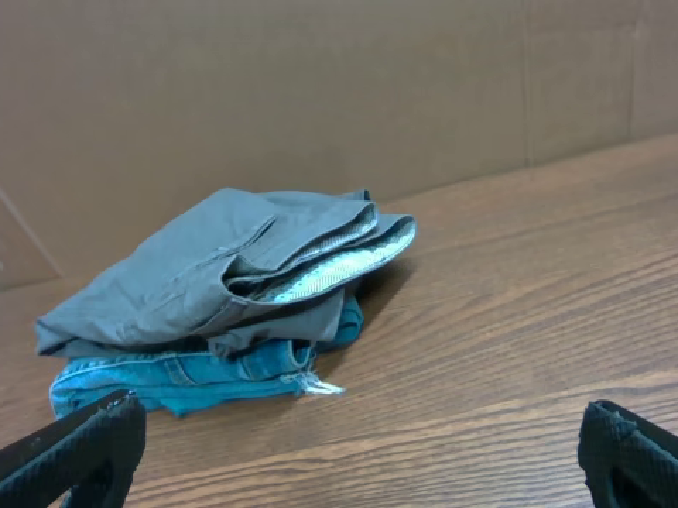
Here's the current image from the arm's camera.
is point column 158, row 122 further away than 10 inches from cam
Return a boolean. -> true
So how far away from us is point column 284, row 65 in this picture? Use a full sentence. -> The distance between the lens and point column 284, row 65 is 21.0 inches.
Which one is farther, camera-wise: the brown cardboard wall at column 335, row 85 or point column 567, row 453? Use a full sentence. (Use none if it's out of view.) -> For the brown cardboard wall at column 335, row 85 versus point column 567, row 453, the deeper object is the brown cardboard wall at column 335, row 85.
